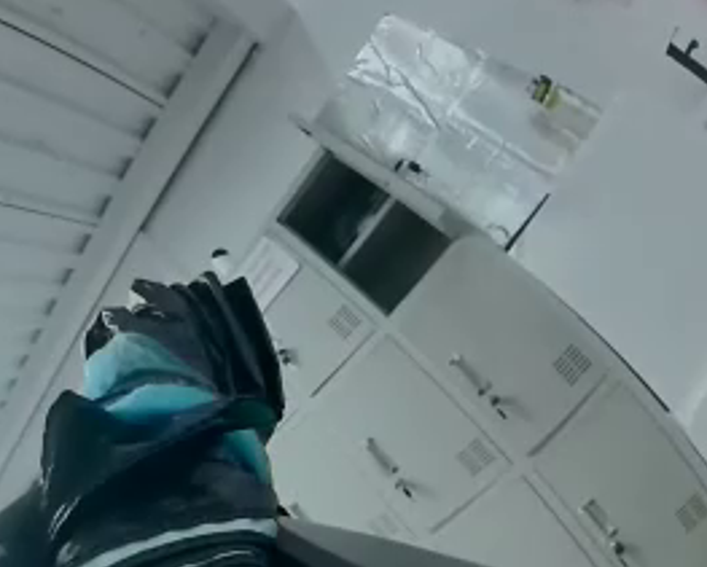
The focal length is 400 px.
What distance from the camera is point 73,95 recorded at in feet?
4.52

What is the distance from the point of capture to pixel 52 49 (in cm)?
118.5

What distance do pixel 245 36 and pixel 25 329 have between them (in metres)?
2.06

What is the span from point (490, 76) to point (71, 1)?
58.69 inches

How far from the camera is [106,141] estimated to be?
1.65 metres

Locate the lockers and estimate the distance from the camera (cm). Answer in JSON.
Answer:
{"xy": [520, 407], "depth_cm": 96.0}

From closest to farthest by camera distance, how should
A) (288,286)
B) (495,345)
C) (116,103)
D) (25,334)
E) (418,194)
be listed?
1. (418,194)
2. (495,345)
3. (288,286)
4. (116,103)
5. (25,334)

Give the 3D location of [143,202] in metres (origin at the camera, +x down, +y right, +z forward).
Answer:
(-0.432, -1.018, 1.839)

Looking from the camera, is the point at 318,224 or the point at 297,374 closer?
the point at 297,374

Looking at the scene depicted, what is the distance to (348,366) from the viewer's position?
1087mm

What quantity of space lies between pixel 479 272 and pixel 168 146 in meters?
1.54

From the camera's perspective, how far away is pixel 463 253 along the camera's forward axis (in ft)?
3.42

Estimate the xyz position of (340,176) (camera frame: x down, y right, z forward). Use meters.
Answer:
(-0.331, -0.031, 1.291)

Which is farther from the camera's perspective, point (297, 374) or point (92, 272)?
point (92, 272)

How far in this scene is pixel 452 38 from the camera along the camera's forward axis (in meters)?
1.20

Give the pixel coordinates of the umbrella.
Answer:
(165,433)

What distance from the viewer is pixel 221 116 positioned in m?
1.86

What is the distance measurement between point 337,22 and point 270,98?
0.45 metres

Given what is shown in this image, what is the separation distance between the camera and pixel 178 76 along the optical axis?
1.79m
